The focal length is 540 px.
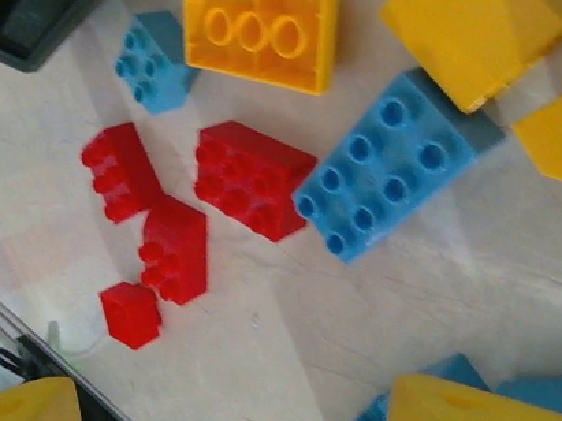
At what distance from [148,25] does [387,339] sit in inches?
6.37

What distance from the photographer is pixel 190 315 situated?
309 millimetres

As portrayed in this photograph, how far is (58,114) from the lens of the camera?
0.339 m

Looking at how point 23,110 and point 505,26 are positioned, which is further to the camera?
point 23,110

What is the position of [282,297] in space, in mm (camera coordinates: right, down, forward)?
(0, 40, 249)

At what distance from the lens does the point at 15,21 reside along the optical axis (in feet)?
0.805

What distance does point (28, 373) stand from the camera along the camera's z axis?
53.9 centimetres

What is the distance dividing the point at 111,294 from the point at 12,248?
0.734 feet

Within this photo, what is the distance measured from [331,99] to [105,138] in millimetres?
134

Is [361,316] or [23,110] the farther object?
[23,110]

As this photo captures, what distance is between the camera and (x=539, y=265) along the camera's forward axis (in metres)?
0.166

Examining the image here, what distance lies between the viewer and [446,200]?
0.179 metres

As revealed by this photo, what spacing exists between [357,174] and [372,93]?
0.030m

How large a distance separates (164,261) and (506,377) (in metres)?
0.157

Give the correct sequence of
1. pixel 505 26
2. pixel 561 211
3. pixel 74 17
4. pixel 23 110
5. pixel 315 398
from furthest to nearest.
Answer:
pixel 23 110
pixel 315 398
pixel 74 17
pixel 561 211
pixel 505 26

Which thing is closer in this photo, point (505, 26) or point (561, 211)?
point (505, 26)

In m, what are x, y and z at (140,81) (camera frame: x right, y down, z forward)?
(-0.063, -0.058, 0.234)

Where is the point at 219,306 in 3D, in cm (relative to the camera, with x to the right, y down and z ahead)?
(-3.3, 5.1, 28.6)

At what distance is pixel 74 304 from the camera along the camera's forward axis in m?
0.428

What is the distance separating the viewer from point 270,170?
0.653ft

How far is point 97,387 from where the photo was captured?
452 mm

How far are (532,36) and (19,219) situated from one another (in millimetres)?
434

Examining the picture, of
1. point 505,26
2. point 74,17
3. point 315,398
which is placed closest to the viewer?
point 505,26
